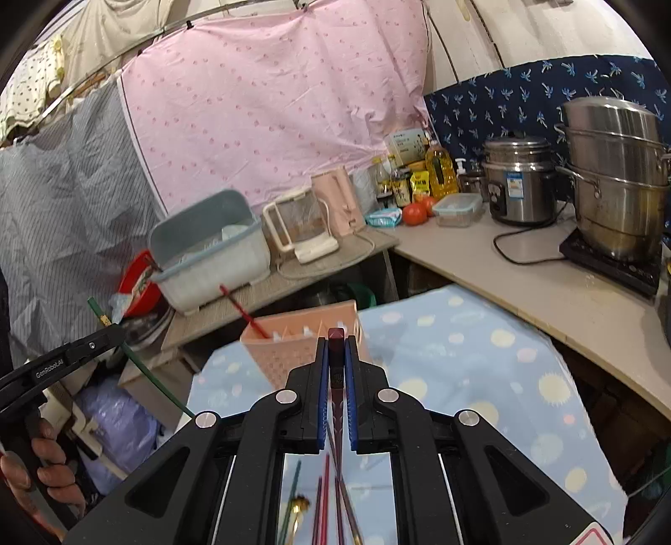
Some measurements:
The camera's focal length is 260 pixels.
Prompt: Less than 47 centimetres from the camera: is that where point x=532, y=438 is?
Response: Yep

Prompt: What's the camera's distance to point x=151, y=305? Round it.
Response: 79 centimetres

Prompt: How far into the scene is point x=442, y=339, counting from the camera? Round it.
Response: 45 centimetres

